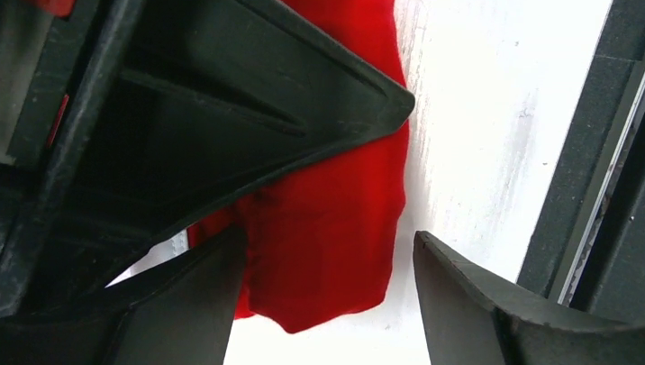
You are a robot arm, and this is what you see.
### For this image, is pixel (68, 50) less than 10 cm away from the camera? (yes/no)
yes

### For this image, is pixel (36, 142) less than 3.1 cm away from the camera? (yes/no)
no

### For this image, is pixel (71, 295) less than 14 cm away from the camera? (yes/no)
yes

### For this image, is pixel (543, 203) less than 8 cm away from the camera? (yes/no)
no

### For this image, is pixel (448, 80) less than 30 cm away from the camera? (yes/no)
yes

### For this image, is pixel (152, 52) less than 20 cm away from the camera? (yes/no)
yes

